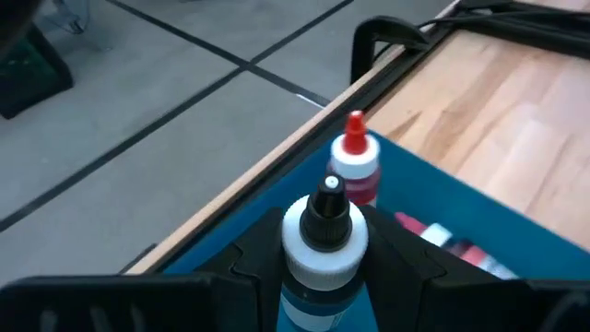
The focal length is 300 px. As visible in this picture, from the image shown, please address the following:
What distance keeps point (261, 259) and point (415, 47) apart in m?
0.39

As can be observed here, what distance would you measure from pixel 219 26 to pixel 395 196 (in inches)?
101.76

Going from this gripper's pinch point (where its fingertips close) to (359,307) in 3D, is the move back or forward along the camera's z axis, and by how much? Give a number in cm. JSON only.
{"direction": "forward", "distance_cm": 10.2}

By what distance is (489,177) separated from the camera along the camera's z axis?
268mm

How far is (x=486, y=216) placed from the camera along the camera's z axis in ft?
0.61

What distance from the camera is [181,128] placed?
1.66 m

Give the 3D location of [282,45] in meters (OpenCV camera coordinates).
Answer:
(-0.102, -0.874, 2.101)

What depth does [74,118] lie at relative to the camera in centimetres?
185.4

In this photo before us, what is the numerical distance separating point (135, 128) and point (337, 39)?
56.67 inches

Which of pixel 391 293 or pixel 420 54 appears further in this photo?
pixel 420 54

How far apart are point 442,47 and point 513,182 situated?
0.755ft

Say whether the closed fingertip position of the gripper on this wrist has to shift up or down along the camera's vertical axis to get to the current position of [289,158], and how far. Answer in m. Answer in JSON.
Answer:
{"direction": "up", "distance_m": 0.030}

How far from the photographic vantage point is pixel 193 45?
2261 mm

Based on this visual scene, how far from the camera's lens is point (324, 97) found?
1.69 metres

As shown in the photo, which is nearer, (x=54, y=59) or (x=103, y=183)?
(x=103, y=183)

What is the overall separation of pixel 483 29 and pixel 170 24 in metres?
2.75

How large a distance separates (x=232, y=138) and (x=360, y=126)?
1450 millimetres

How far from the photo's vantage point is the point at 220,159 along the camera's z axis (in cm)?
147.7

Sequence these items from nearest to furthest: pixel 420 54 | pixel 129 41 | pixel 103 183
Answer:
pixel 420 54
pixel 103 183
pixel 129 41

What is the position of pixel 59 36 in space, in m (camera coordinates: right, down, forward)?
(-2.070, -1.161, 2.576)

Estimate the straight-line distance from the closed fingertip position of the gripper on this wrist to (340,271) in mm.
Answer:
27

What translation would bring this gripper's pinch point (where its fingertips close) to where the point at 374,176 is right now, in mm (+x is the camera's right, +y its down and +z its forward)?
(37, -15, 73)

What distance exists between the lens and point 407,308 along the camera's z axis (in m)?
0.07

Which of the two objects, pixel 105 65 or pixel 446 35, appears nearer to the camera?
pixel 446 35

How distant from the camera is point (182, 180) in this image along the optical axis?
142.4 centimetres

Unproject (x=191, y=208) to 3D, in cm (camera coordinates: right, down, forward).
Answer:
(-46.5, 17.2, 131.2)

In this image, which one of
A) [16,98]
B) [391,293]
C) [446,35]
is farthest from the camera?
[16,98]
